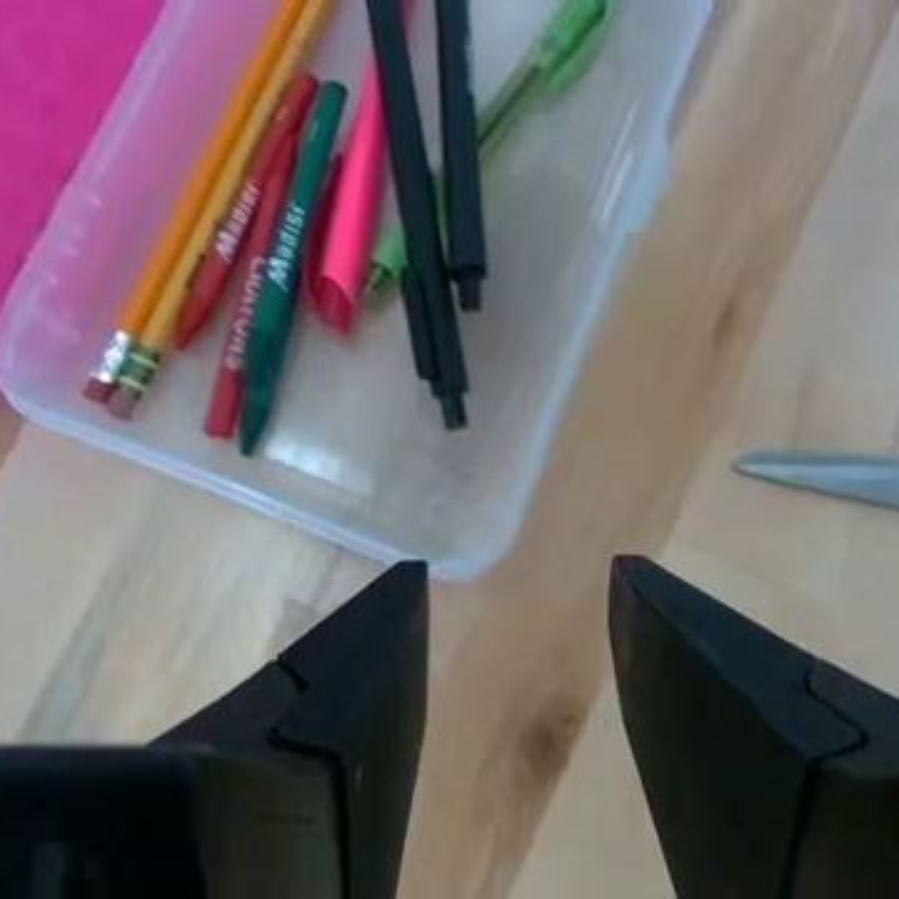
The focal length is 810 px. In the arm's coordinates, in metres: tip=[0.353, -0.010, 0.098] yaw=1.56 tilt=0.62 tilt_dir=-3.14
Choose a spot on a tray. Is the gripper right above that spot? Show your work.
Tray: pixel (333, 463)
Going straight down, the gripper lands at: (496, 638)
Gap right in the image ≈ -0.043 m
Gap up in the image ≈ 0.047 m
Image right, in the arm's axes = (cos(yaw), sin(yaw)) = (cos(1.56), sin(1.56)) = (0.011, 1.000)
Image up, in the arm's axes = (-sin(yaw), cos(yaw)) = (-1.000, 0.011)
Move = gap right * image right + gap up * image up = -0.043 * (0.011, 1.000) + 0.047 * (-1.000, 0.011) = (-0.047, -0.042) m
Target = tip + move = (0.353, -0.010) + (-0.047, -0.042) = (0.306, -0.052) m
Distance to move = sqrt((-0.047)^2 + (-0.042)^2) = 0.063 m
Lined up (within 0.02 m)? 0.063 >= 0.02, so no
